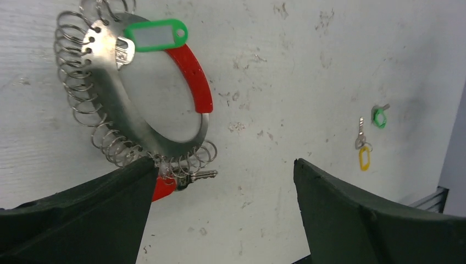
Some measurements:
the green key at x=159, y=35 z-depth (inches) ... 7.5
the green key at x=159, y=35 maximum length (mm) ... 46
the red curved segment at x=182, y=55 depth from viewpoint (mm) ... 207
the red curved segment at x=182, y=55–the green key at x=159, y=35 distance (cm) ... 2.4
